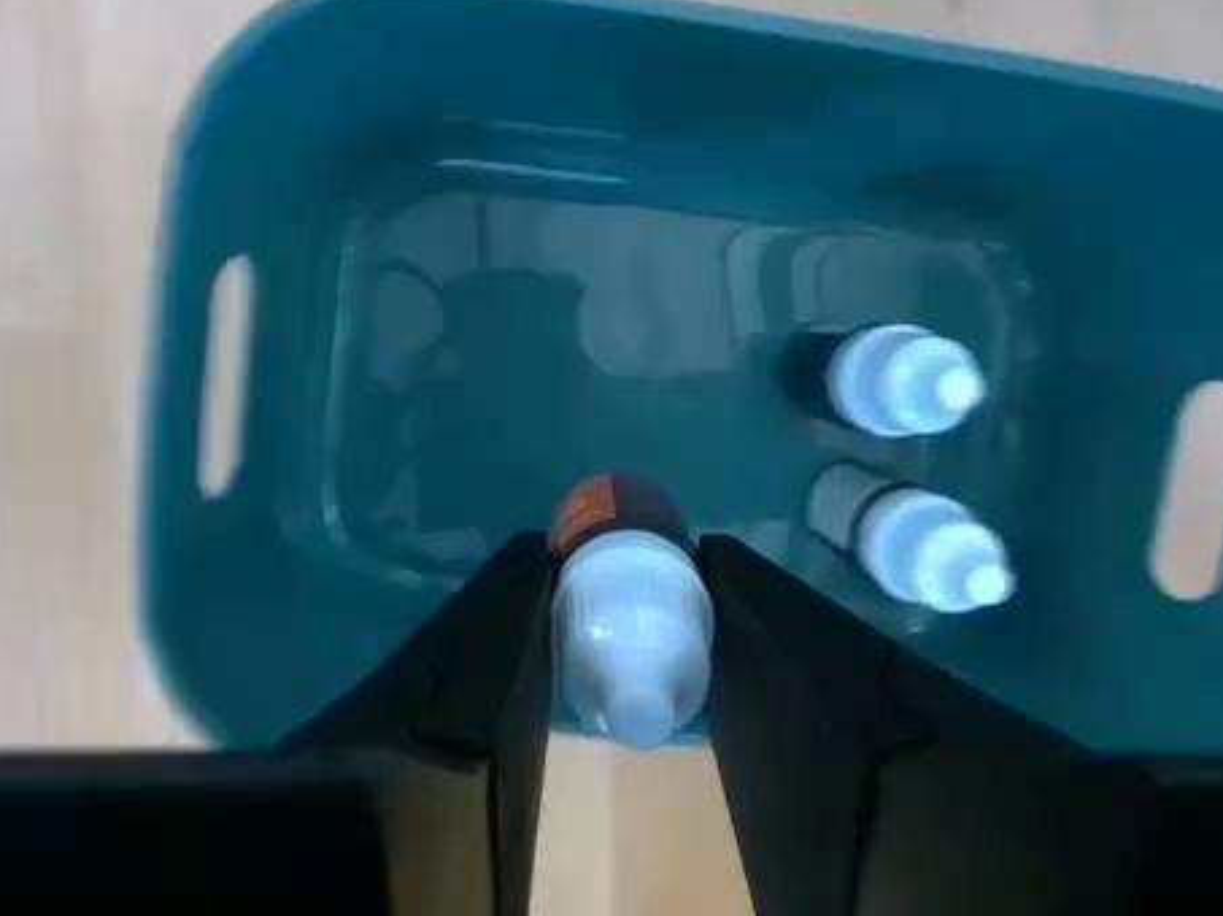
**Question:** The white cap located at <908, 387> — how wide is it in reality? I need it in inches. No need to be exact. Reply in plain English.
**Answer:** Probably around 1 inch.

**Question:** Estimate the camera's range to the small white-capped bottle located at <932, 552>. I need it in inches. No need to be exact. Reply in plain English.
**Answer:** Maybe 5 inches.

